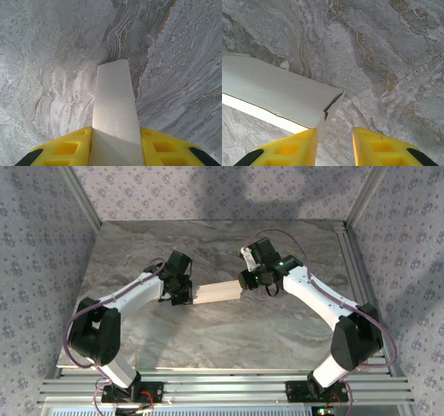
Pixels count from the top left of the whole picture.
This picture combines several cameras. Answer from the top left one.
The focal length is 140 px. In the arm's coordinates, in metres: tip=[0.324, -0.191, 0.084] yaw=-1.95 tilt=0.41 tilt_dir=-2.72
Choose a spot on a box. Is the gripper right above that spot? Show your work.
Box: pixel (112, 96)
Going straight down, the gripper lands at: (94, 73)
Gap right in the image ≈ 0.006 m
Gap up in the image ≈ 0.015 m (measured parallel to the ground, though from here the point appears below the landing spot)
Image right, in the arm's axes = (cos(yaw), sin(yaw)) = (cos(-1.95), sin(-1.95)) = (-0.370, -0.929)
Image up, in the arm's axes = (-sin(yaw), cos(yaw)) = (0.929, -0.370)
Move = gap right × image right + gap up × image up = 0.006 × (-0.370, -0.929) + 0.015 × (0.929, -0.370) = (0.012, -0.011) m
New position = tip + move = (0.324, -0.191) + (0.012, -0.011) = (0.336, -0.202) m
Length of the move = √(0.012² + (-0.011)²) = 0.016 m
Lined up (within 0.02 m)? 0.016 < 0.02, so yes
